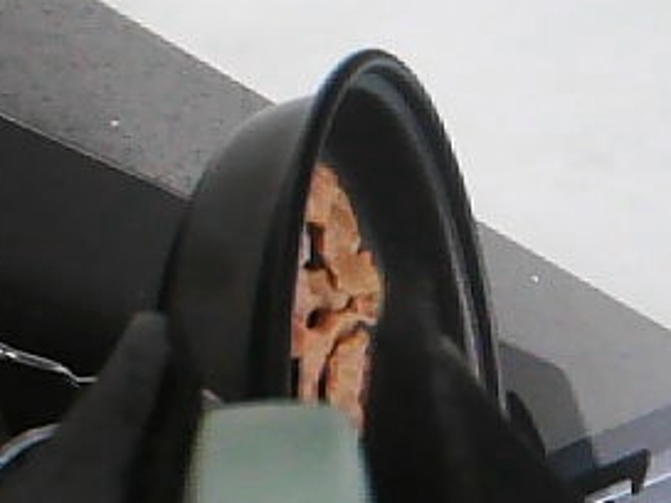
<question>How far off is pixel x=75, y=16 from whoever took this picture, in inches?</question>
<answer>21.7</answer>
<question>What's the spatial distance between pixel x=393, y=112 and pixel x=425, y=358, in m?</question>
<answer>0.143</answer>
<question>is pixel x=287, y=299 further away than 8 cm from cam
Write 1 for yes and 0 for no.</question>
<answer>1</answer>
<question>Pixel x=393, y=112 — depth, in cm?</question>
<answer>25.0</answer>
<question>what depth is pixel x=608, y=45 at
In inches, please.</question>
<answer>26.8</answer>
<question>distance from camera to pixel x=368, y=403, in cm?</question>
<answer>12.1</answer>
